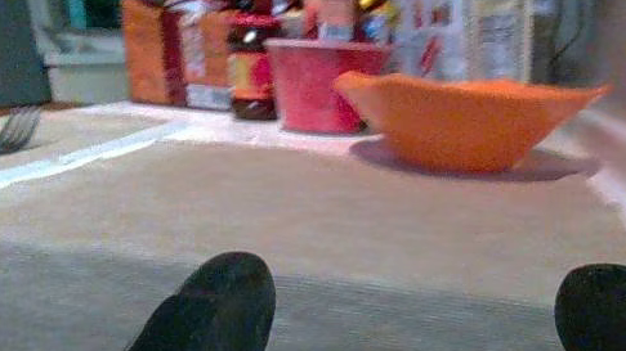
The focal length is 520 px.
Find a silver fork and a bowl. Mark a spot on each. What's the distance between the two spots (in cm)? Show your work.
Silver fork: at (17, 130), depth ≈ 39.5 cm
Bowl: at (307, 66), depth ≈ 47.2 cm
Offset across the image ≈ 22.2 cm
Depth offset = 47.2 - 39.5 = 7.7 cm
Total distance = √(offset across the image² + depth offset²) = √(22.2² + 7.7²) = 23.5 cm
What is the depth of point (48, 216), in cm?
24.6
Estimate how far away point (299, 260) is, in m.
0.210
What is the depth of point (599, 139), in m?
0.412
